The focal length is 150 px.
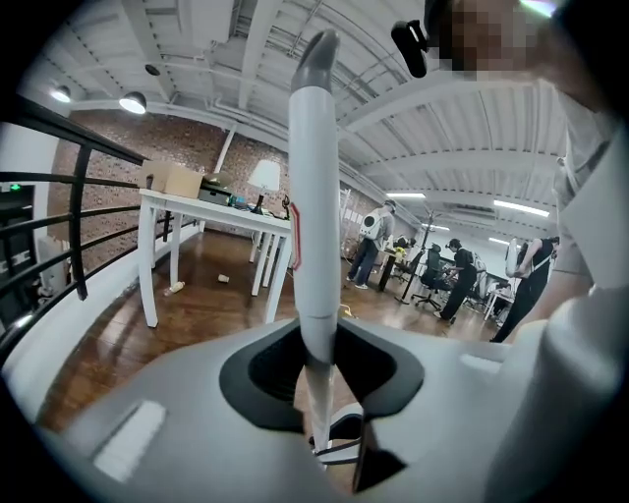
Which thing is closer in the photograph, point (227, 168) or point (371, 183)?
point (227, 168)

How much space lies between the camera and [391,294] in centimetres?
284.5

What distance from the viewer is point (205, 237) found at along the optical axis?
2.629 m

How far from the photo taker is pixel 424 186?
3784 millimetres

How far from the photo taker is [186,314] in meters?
0.771

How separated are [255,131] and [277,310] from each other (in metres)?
3.798

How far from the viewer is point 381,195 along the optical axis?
514.5 cm

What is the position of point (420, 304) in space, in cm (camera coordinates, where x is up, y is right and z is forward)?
(-124.1, 224.0, 267.5)

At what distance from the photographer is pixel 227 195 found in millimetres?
777

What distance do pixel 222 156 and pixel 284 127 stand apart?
5.441 feet

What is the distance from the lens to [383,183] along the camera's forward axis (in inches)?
187.69

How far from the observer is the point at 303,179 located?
2.52 inches

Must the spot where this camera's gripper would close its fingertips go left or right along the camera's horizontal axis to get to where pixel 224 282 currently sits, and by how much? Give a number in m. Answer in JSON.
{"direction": "left", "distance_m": 0.940}

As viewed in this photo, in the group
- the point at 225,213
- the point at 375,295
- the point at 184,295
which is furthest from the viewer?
the point at 375,295

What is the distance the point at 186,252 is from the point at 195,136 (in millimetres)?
2792

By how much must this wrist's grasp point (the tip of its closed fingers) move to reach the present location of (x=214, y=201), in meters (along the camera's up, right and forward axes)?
(0.309, -0.585, 0.633)

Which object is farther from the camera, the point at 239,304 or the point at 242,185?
the point at 242,185

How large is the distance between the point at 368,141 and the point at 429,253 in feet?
9.214

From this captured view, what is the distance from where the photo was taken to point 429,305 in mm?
2748

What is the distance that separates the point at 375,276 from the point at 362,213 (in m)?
2.265

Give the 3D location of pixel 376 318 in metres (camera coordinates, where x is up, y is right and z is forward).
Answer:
(-0.919, 0.778, 1.688)

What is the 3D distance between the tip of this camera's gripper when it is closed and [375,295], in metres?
2.794

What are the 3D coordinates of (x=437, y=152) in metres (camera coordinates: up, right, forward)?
(1.897, 2.485, 2.201)

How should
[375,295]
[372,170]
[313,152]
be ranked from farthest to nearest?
[372,170], [375,295], [313,152]

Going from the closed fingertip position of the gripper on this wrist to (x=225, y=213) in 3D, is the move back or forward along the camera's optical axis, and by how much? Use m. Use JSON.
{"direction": "forward", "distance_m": 0.509}

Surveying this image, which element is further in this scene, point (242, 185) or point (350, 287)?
point (242, 185)

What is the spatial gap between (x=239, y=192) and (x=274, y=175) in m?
2.759
